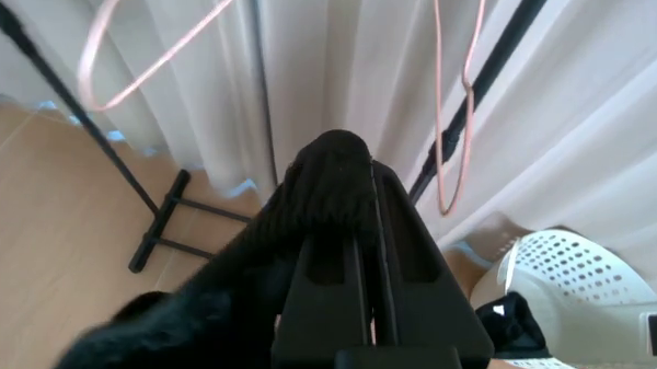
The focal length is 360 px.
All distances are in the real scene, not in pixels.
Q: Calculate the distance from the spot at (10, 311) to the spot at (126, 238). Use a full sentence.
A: The real-world distance between the spot at (10, 311) and the spot at (126, 238) is approximately 38.7 centimeters.
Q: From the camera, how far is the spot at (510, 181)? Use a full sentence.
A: From where the picture was taken, the spot at (510, 181) is about 84.0 centimeters away.
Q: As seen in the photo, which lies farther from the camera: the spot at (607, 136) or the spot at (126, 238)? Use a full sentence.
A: Of the spot at (607, 136) and the spot at (126, 238), the more remote from the camera is the spot at (126, 238).
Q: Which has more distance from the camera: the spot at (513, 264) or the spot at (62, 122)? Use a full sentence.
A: Of the spot at (62, 122) and the spot at (513, 264), the one with the larger depth is the spot at (62, 122).
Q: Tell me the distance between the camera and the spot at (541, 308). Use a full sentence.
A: Measured from the camera, the spot at (541, 308) is 121.5 centimeters away.
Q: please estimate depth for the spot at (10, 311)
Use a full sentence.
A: The estimated depth of the spot at (10, 311) from the camera is 112.2 centimeters.
